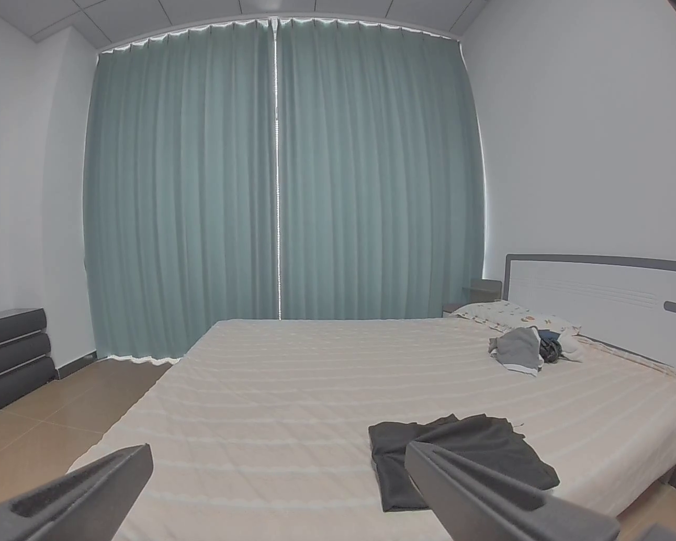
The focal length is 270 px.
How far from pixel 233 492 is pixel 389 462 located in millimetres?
259

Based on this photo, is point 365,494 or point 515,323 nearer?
point 365,494

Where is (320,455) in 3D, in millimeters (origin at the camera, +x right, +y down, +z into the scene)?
(-19, 328, 418)

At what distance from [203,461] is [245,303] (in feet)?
5.420

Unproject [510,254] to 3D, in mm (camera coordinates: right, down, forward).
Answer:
(1306, -158, 1968)

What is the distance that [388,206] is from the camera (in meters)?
2.098

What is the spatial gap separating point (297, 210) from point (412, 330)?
1147mm

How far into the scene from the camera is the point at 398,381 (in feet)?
2.546

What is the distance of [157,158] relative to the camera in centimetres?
177.3

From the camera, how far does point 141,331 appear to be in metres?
1.788

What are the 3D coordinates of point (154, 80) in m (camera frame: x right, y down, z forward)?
(-1.403, -1.676, 1.734)

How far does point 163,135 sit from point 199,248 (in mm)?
975

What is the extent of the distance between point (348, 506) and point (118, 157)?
102.16 inches

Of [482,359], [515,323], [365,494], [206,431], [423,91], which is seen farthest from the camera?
[423,91]

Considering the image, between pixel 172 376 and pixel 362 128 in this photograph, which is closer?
pixel 172 376

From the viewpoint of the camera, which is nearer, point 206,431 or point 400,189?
point 206,431

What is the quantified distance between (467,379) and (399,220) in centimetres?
149.5

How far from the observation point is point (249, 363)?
855 mm

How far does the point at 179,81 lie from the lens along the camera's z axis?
1.778 m

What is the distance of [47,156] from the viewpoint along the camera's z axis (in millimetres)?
1208

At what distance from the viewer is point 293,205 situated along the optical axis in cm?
197.1

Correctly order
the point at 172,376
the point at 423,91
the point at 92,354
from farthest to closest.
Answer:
the point at 423,91
the point at 92,354
the point at 172,376

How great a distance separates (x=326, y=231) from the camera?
2.024 meters
